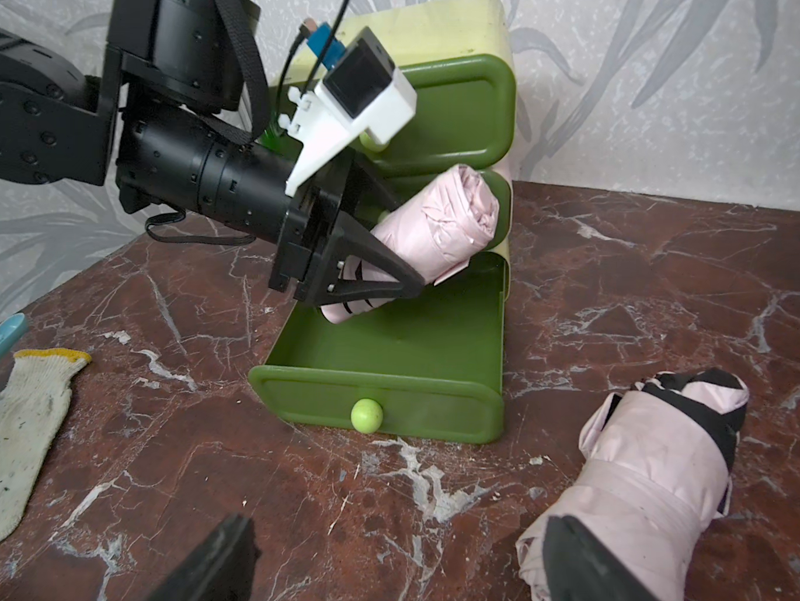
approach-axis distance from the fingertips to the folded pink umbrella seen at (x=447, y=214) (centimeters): 19.4
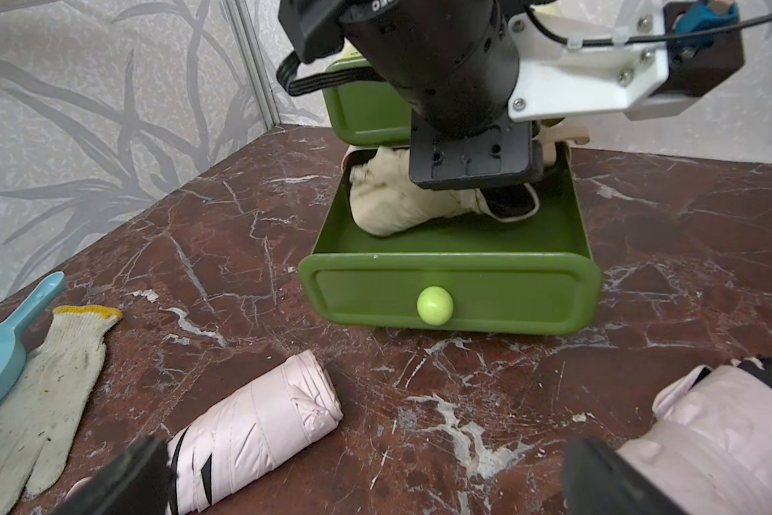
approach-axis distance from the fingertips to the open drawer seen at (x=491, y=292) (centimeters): 16.2
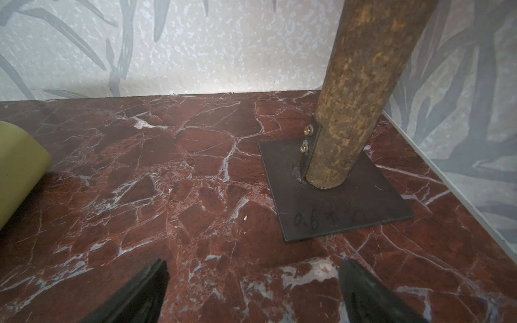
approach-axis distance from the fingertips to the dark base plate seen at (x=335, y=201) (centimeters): 10.6
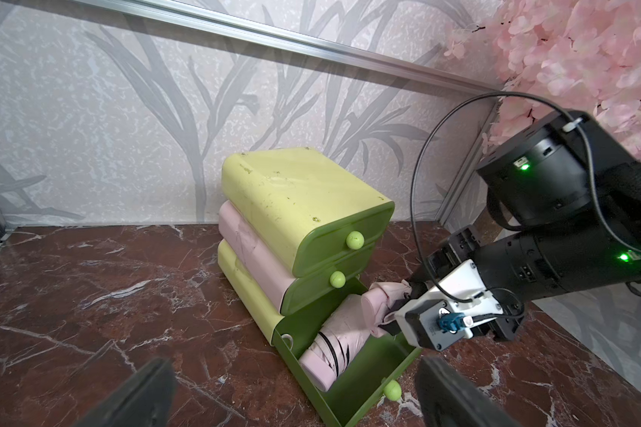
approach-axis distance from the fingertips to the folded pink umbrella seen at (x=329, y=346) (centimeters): 19.8
